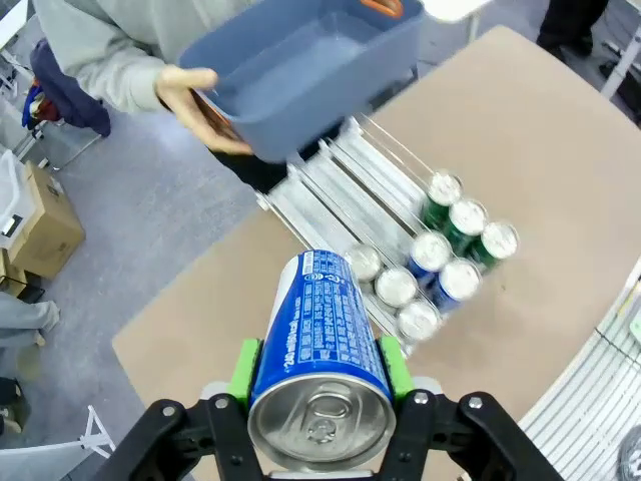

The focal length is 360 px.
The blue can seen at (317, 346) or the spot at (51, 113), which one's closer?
The blue can seen at (317, 346)

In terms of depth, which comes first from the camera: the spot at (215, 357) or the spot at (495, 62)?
The spot at (215, 357)

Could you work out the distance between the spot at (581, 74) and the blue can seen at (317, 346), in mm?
2494 millimetres

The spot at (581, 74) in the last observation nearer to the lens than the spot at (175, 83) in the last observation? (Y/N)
N

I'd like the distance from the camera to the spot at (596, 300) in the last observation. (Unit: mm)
507 millimetres

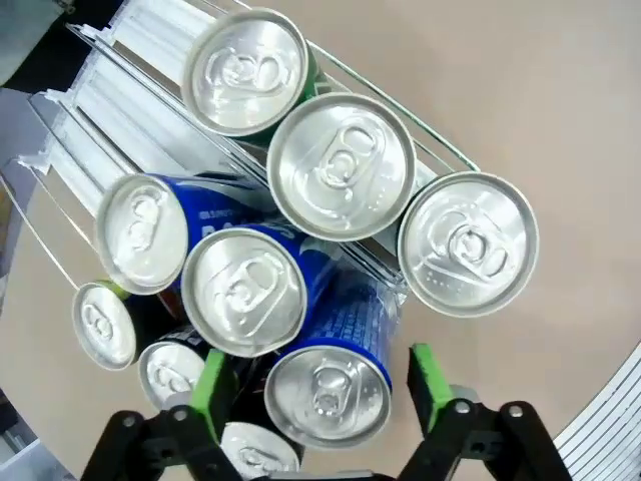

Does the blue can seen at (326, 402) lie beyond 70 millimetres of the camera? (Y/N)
Y

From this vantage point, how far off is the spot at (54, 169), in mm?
303 millimetres

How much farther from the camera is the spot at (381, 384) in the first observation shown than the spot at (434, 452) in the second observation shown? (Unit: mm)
25 millimetres

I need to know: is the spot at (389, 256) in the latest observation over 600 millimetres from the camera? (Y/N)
N

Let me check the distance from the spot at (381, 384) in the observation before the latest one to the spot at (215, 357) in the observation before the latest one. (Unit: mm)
548 millimetres

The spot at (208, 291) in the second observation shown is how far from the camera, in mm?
137 millimetres

